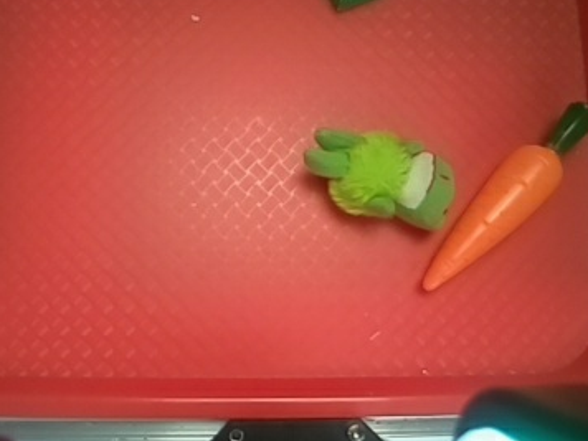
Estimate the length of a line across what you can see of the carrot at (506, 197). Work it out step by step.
Physical size ≈ 2.8 cm
Opposite edges: (488, 179), (527, 219)
Size in pixels = √((527 − 488)² + (219 − 179)²) = 56 px
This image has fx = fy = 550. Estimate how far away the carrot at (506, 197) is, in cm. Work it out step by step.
Depth = focal length × physical size ÷ size in pixels = 550 × 2.8 ÷ 56 = 27.5 cm
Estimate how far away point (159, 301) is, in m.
0.28
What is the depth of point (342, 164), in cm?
26.2
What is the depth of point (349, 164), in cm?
26.2
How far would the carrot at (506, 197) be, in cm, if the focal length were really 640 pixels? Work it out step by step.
Depth = focal length × physical size ÷ size in pixels = 640 × 2.8 ÷ 56 = 32.0 cm
